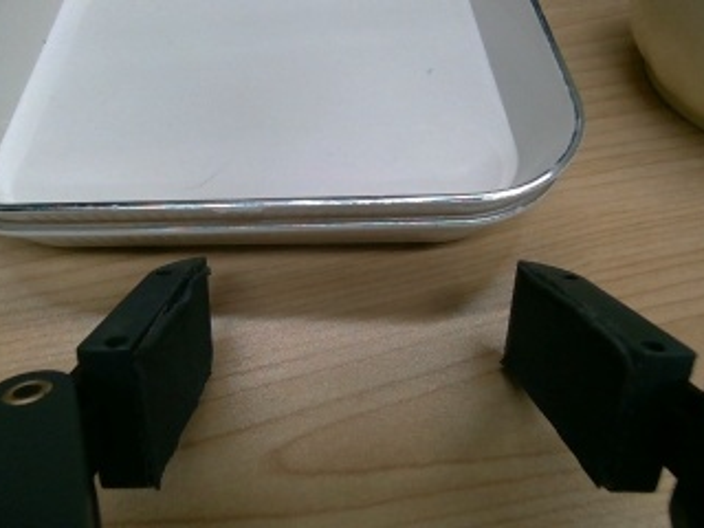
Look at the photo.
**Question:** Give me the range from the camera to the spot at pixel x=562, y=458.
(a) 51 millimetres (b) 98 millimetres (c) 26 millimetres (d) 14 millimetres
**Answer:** (b) 98 millimetres

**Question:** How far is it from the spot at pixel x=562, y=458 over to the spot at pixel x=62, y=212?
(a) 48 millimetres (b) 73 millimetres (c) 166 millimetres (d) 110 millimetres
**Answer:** (d) 110 millimetres

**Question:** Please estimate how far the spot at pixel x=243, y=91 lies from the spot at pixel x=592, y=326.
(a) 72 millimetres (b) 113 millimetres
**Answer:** (b) 113 millimetres

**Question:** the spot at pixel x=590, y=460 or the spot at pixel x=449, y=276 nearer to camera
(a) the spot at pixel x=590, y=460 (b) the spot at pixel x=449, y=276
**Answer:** (a) the spot at pixel x=590, y=460

